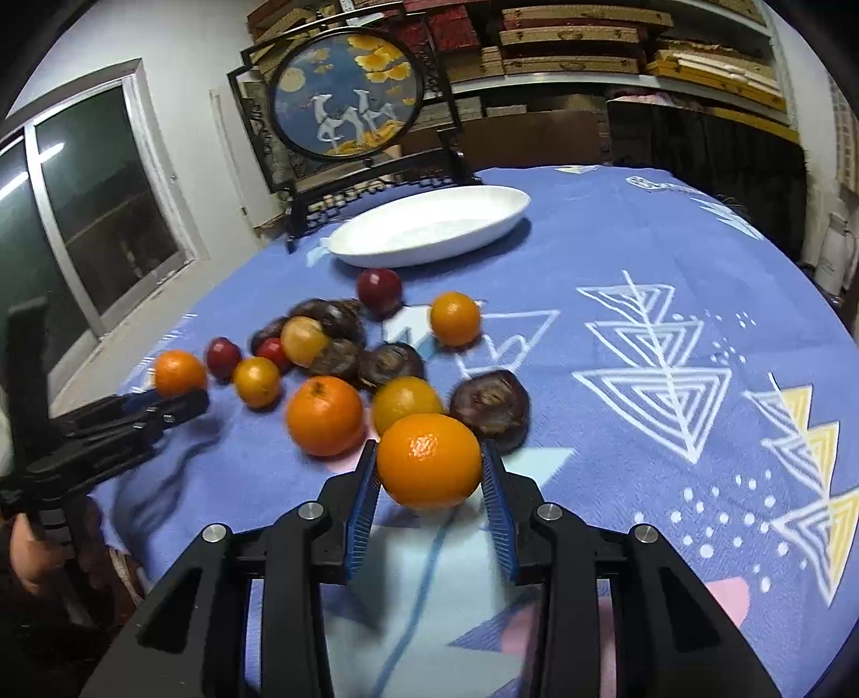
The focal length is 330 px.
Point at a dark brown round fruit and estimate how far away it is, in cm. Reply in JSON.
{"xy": [490, 403], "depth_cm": 15.5}
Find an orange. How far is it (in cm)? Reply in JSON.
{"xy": [428, 456], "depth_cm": 10.1}
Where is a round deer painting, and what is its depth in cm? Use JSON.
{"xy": [344, 93], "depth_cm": 45.3}
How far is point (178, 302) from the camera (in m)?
1.071
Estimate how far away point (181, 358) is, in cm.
18.1
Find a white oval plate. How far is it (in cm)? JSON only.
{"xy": [439, 224], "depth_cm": 43.0}
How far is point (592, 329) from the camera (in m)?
0.204
